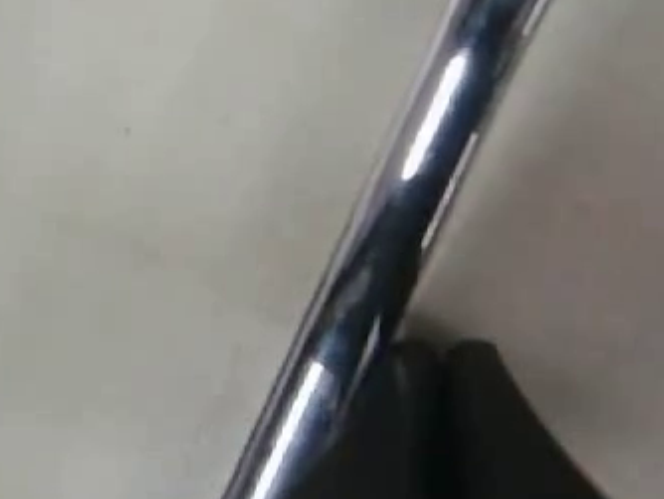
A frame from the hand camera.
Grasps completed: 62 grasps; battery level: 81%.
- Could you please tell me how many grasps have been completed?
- 62 grasps
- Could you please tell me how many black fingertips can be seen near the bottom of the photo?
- There are two black fingertips.
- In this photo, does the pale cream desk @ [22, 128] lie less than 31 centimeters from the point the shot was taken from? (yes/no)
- yes
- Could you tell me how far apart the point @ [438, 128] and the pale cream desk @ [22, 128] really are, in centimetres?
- 5.5 centimeters
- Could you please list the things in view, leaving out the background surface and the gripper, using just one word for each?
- Rod
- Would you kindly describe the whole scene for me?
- A shiny, silvery metal bar runs diagonally across a pale, plain surface, with bright highlights and dark reflections along it. Black gripper fingers reach in from the bottom edge, close to the bar. The view is close up and a little blurry.
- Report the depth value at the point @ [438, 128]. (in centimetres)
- 11.5 centimeters
